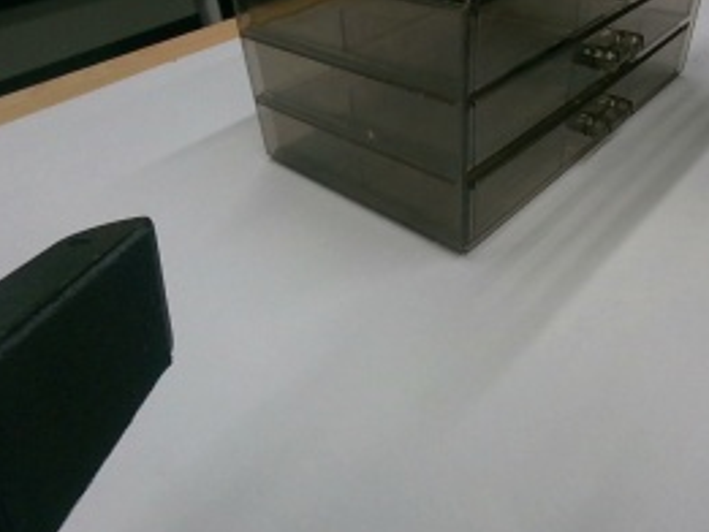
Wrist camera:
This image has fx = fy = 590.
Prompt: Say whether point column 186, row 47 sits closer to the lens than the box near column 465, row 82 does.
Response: No.

